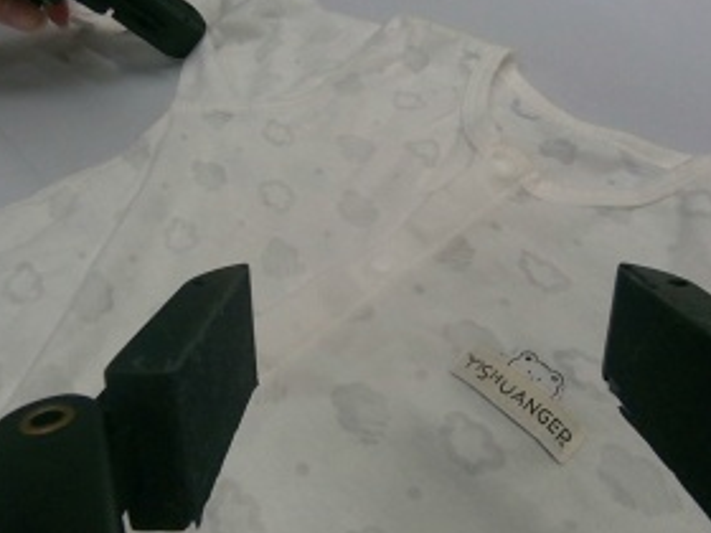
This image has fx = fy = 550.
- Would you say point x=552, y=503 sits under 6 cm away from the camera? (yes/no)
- No
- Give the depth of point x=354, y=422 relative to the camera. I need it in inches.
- 6.2 in
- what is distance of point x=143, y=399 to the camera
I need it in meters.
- 0.067 m
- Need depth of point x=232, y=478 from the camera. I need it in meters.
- 0.152 m
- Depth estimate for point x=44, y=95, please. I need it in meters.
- 0.293 m
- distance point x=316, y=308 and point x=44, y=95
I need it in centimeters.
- 21.2 cm
